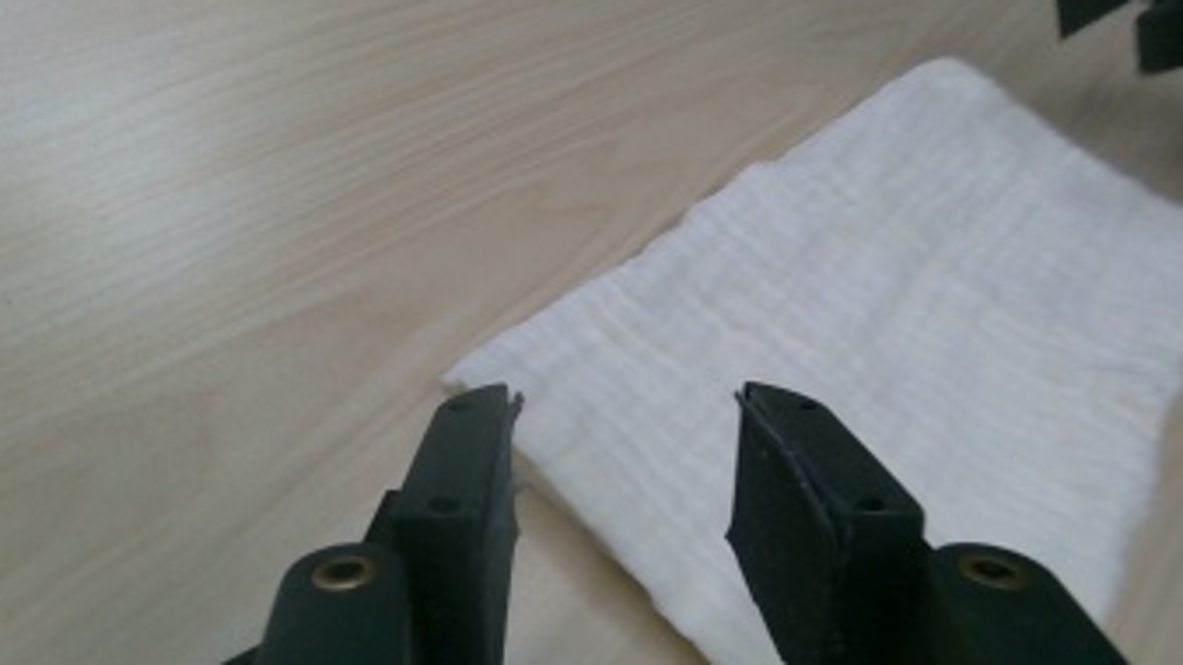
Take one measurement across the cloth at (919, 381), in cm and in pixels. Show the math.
Actual size ~ 16.5 cm
Endpoints: (738, 177), (1112, 599)
Apparent size = sqrt((1112 - 738)**2 + (599 - 177)**2) = 564 px
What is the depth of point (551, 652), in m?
0.155
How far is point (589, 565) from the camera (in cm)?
16.8
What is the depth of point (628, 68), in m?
0.302
